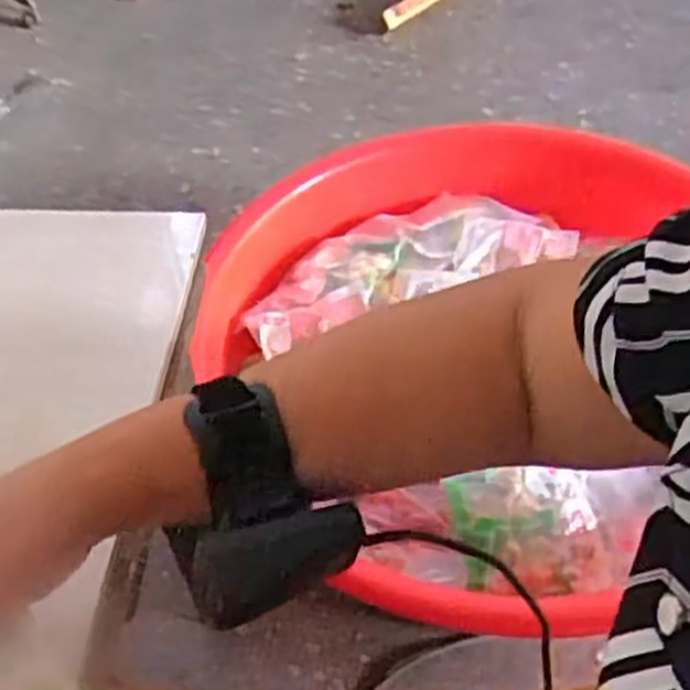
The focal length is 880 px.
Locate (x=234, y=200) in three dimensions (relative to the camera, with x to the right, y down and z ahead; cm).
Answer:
(-16.2, -20.9, 128.5)

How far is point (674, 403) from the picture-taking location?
0.293 meters

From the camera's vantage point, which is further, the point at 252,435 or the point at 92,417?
the point at 92,417

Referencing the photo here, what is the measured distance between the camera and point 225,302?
1.126 m

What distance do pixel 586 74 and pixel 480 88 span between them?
0.177 metres

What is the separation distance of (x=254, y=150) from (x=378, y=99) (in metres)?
0.222

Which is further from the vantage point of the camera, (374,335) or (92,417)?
(92,417)

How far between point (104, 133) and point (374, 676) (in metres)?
0.972

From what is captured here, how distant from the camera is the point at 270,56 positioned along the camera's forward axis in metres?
1.532

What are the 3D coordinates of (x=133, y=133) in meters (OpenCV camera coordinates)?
(-0.337, -0.334, 1.406)

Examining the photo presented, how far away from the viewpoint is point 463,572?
0.758m

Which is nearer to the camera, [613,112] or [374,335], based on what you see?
[374,335]

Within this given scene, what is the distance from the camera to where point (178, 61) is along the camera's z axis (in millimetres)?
1498

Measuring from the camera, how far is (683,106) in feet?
4.405

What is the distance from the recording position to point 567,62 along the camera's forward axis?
144.2 cm

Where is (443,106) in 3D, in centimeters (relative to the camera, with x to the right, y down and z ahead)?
(15.9, -38.6, 146.0)

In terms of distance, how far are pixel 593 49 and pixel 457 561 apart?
37.90 inches

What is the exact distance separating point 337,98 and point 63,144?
1.462 ft

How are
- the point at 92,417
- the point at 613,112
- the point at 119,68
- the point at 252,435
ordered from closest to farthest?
the point at 252,435 → the point at 92,417 → the point at 613,112 → the point at 119,68

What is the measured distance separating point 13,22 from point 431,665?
55.26 inches

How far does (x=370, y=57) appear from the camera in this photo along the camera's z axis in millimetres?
1481

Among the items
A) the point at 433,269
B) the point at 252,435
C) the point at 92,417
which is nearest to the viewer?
the point at 252,435

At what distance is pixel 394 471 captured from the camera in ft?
1.219
